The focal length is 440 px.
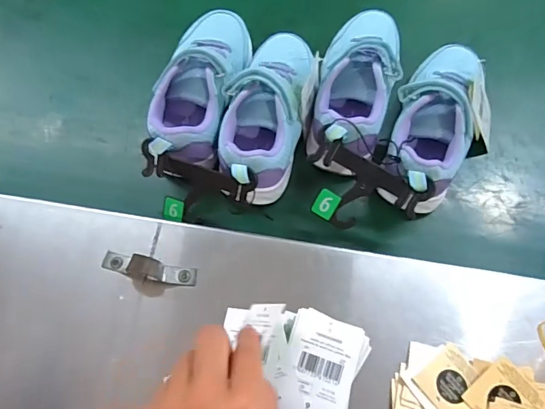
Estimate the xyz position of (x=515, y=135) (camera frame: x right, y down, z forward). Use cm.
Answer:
(24.6, -7.0, 44.7)

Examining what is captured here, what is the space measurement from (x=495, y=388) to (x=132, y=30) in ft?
1.617

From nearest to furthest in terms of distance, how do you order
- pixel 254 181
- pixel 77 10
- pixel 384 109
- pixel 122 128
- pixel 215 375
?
pixel 215 375 → pixel 254 181 → pixel 384 109 → pixel 122 128 → pixel 77 10

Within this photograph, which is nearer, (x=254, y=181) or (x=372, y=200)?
(x=254, y=181)

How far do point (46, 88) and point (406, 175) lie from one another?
380mm

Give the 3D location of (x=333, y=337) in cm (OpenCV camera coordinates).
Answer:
(4.5, 9.7, 32.2)

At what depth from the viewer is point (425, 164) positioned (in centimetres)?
35.6

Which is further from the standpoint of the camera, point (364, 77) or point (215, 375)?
point (364, 77)

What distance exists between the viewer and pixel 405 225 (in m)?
0.411

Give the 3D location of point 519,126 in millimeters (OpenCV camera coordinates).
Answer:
(251, -80, 449)

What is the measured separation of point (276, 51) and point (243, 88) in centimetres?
7.1

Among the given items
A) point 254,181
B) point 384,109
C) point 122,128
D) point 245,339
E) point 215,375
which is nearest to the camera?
point 215,375

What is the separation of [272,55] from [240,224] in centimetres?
16.8

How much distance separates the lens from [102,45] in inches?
19.32

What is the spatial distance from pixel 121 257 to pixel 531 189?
38.1cm

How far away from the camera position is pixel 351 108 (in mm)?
434

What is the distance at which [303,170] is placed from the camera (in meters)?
0.423

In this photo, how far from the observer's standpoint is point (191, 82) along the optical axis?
0.414m

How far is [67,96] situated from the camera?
0.466 meters

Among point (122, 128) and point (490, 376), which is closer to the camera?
point (490, 376)

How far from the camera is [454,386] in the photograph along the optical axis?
322 mm

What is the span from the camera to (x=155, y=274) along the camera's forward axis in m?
0.352

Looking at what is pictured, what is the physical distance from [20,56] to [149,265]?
12.20 inches
